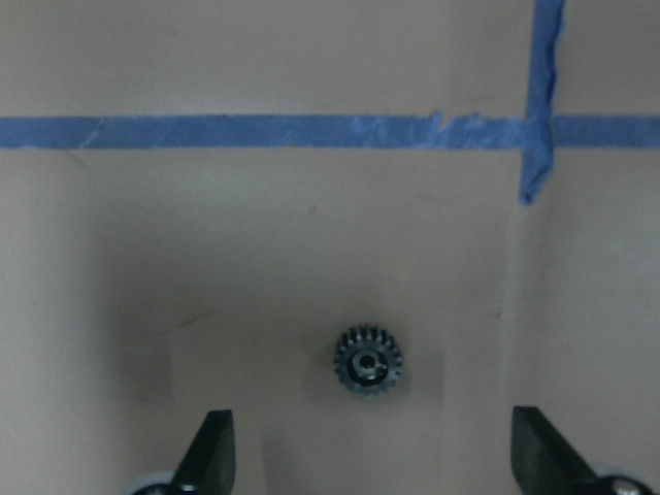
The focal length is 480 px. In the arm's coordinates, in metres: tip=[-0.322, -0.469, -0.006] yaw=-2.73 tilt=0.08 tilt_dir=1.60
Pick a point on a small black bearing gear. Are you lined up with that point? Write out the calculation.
Small black bearing gear: at (367, 356)
Where the gripper would land: (369, 417)
Offset right in the picture ≈ -0.001 m
Offset up in the picture ≈ 0.023 m
Picture right, in the arm's axes = (cos(yaw), sin(yaw)) = (cos(-2.73), sin(-2.73)) = (-0.916, -0.400)
Picture up, in the arm's axes = (-sin(yaw), cos(yaw)) = (0.400, -0.916)
Move = offset right × picture right + offset up × picture up = -0.001 × (-0.916, -0.400) + 0.023 × (0.400, -0.916) = (0.010, -0.021) m
Target = tip + move = (-0.322, -0.469) + (0.010, -0.021) = (-0.312, -0.490) m
Length of the move = √(0.010² + (-0.021)²) = 0.023 m
Lined up (within 0.02 m)? 0.023 ≥ 0.02, so no
